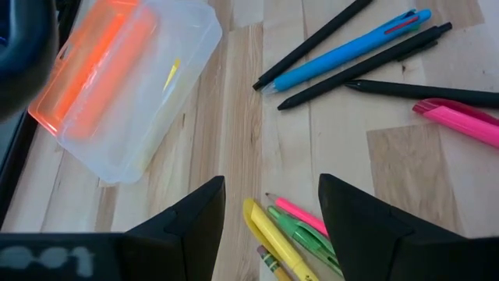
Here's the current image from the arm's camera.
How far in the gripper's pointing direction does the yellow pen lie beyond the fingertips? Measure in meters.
0.059
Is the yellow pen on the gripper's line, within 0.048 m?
no
